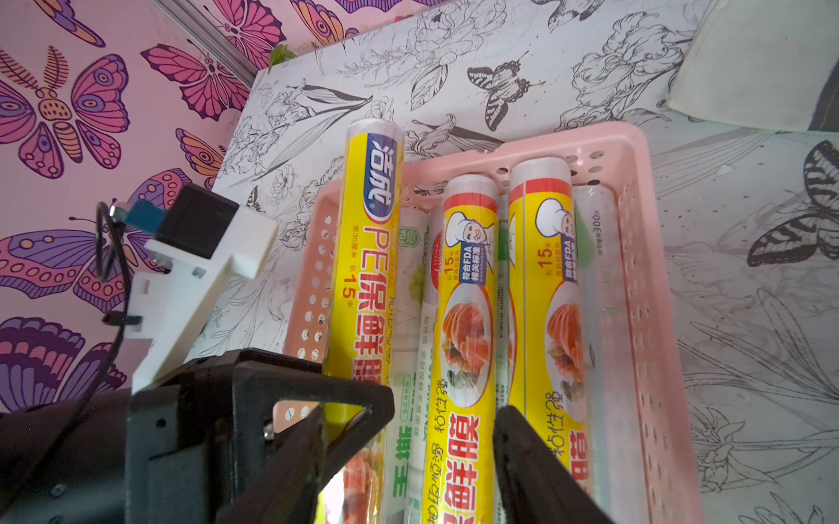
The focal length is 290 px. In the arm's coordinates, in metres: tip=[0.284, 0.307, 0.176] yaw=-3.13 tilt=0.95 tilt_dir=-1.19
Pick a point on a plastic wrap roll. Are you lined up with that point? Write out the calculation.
Plastic wrap roll: pixel (369, 272)
Going straight down, the gripper lands at: (484, 410)
Gap right in the image ≈ -0.040 m
Gap up in the image ≈ 0.064 m
Image right, in the arm's axes = (cos(yaw), sin(yaw)) = (cos(-3.13), sin(-3.13)) = (-1.000, -0.012)
Image up, in the arm's axes = (-sin(yaw), cos(yaw)) = (0.012, -1.000)
Move = gap right * image right + gap up * image up = -0.040 * (-1.000, -0.012) + 0.064 * (0.012, -1.000) = (0.041, -0.064) m
Goal = tip + move = (0.284, 0.307) + (0.041, -0.064) = (0.325, 0.243) m
Length of the move = sqrt(0.041^2 + (-0.064)^2) = 0.076 m
Lined up (within 0.02 m)? 0.076 >= 0.02, so no
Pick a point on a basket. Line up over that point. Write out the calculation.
Basket: pixel (635, 272)
Going straight down, the gripper lands at: (484, 410)
Gap right in the image ≈ 0.092 m
Gap up in the image ≈ 0.072 m
Image right, in the arm's axes = (cos(yaw), sin(yaw)) = (cos(-3.13), sin(-3.13)) = (-1.000, -0.012)
Image up, in the arm's axes = (-sin(yaw), cos(yaw)) = (0.012, -1.000)
Move = gap right * image right + gap up * image up = 0.092 * (-1.000, -0.012) + 0.072 * (0.012, -1.000) = (-0.091, -0.073) m
Goal = tip + move = (0.284, 0.307) + (-0.091, -0.073) = (0.193, 0.234) m
Length of the move = sqrt((-0.091)^2 + (-0.073)^2) = 0.117 m
Lined up to begin with (within 0.02 m)? 0.117 >= 0.02, so no
